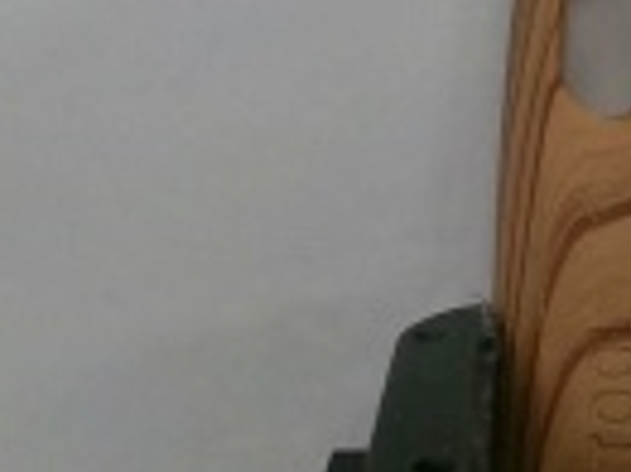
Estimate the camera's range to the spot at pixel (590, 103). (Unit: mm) 97
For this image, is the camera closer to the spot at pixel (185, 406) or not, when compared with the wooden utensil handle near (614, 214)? Nope
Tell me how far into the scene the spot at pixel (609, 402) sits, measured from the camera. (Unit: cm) 8.4
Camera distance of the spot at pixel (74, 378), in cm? 11.8
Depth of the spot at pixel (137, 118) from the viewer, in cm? 12.3
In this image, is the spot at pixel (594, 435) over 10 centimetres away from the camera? Nope
